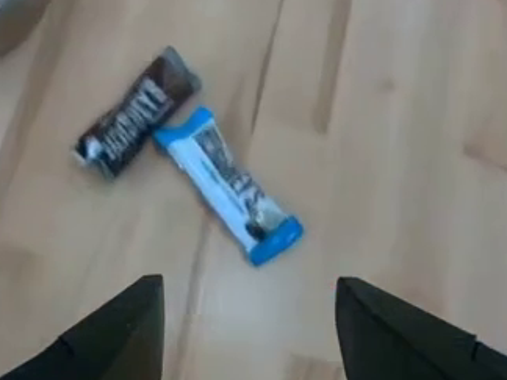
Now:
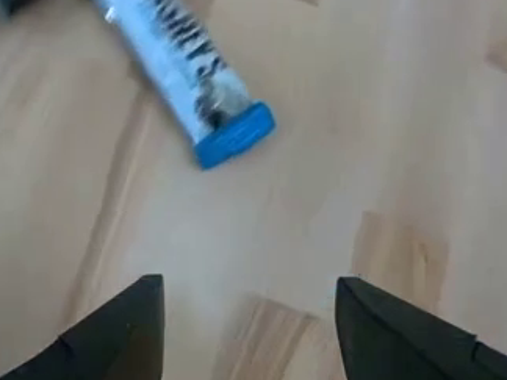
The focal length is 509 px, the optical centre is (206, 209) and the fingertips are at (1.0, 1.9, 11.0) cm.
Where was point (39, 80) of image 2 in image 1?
[138, 218]
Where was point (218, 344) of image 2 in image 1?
out of view
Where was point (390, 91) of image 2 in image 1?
[388, 191]
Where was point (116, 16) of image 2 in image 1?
[186, 167]
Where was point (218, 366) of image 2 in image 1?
out of view
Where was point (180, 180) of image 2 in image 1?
[240, 277]
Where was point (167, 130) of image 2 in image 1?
[227, 241]
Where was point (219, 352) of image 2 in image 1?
out of view
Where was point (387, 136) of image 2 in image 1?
[388, 227]
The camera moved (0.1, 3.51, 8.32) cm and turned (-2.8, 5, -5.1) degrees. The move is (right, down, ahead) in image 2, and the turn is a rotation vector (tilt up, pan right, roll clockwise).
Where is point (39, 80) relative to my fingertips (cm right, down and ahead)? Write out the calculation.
In image 1: (138, 218)
Lens distortion: small
With the camera's turn undone = (138, 218) rotated by (2.8, -5, 5.1) degrees = (93, 185)
Disparity in y = 185 − 80 = 105 px
Pixels from centre = 185 − 209 = -24 px
Depth = (focal length × move down − pixels from centre × move ahead) ÷ disparity = (509 × 3.51 − (-24) × 8.32) ÷ 105 = (1786.59 − (-199.68)) ÷ 105 = 1986.27 ÷ 105 = 18.9 cm
Right of the camera = (x − centre x) × depth ÷ focal length = (39 − 206) × 18.9 ÷ 509 = -6.2 cm
Down from the camera = (y − centre y) × depth ÷ focal length = (80 − 209) × 18.9 ÷ 509 = -4.8 cm
From the fingertips = (right, down, depth) − fingertips = (-6.2, -4.8, 18.9) − (1.0, 1.9, 11.0) = (-7.2, -6.7, 7.9) cm
Between the fingers? no
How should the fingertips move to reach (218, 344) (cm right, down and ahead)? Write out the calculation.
In image 1: out of view, so can't triangulate
Depth by eye ≈ 18.6 cm
Right of the camera = (x − centre x) × depth ÷ focal length = (218 − 206) × 18.6 ÷ 509 = 0.4 cm
Down from the camera = (y − centre y) × depth ÷ focal length = (344 − 209) × 18.6 ÷ 509 = 4.9 cm
From the fingertips = (right, down, depth) − fingertips = (0.4, 4.9, 18.6) − (1.0, 1.9, 11.0) = (-0.6, 3.0, 7.6) cm
Between the fingers? no
